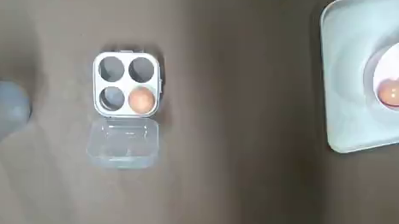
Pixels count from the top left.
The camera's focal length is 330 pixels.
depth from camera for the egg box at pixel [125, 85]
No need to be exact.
Looks like 53 cm.
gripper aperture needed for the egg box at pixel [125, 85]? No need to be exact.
About 10 cm.
